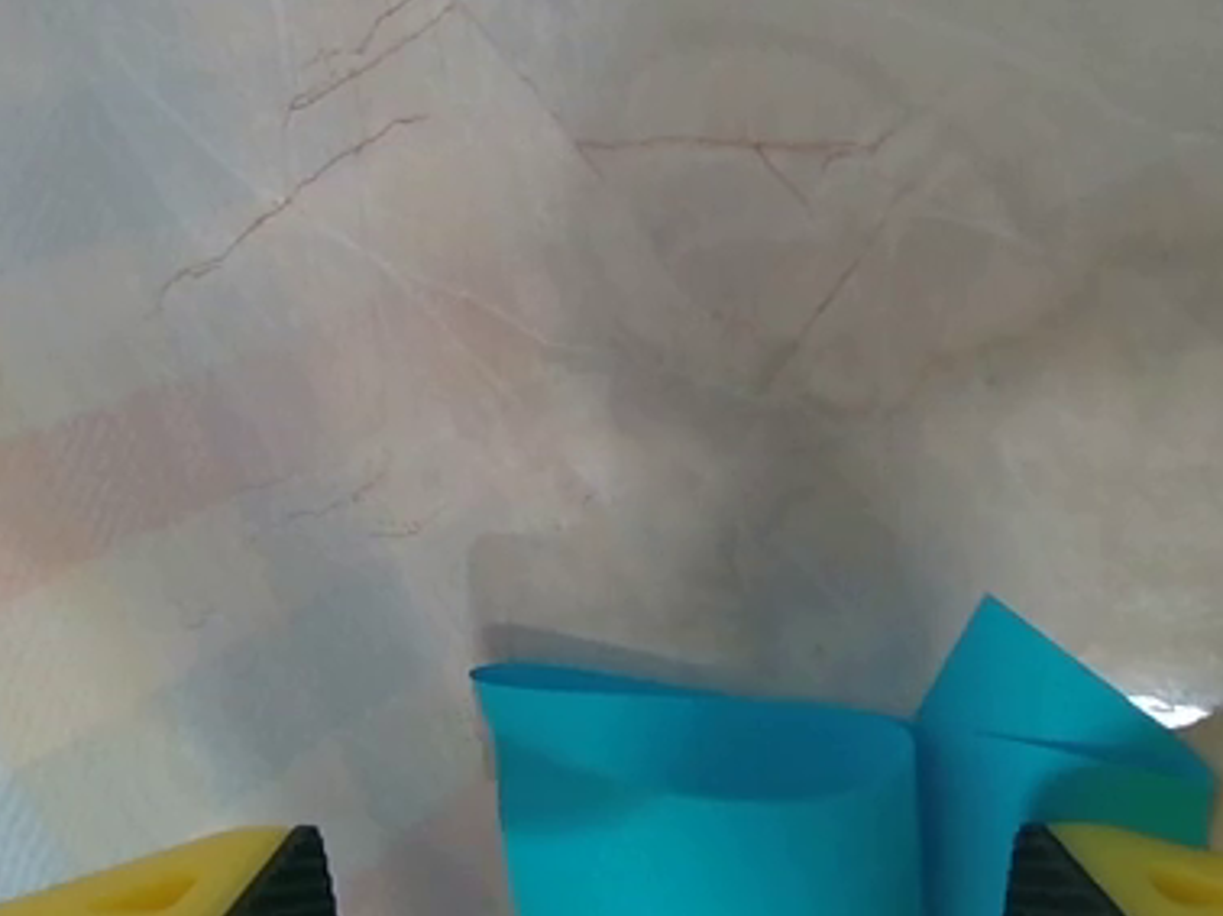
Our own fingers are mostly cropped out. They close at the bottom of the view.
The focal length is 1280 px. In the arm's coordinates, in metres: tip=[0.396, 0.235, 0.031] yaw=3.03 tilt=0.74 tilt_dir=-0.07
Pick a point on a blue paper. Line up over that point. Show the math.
Blue paper: pixel (761, 888)
Going straight down, the gripper lands at: (723, 840)
Offset right in the image: about 0.004 m
Offset up in the image: about -0.003 m
Image right, in the arm's axes = (cos(yaw), sin(yaw)) = (cos(3.03), sin(3.03)) = (-0.994, 0.111)
Image up, in the arm's axes = (-sin(yaw), cos(yaw)) = (-0.111, -0.994)
Move = offset right * image right + offset up * image up = 0.004 * (-0.994, 0.111) + (-0.003) * (-0.111, -0.994) = (-0.004, 0.003) m
New position = tip + move = (0.396, 0.235) + (-0.004, 0.003) = (0.392, 0.238) m
Length of the move = sqrt((-0.004)^2 + 0.003^2) = 0.005 m
Lined up to begin with (within 0.02 m)? 0.005 < 0.02, so yes
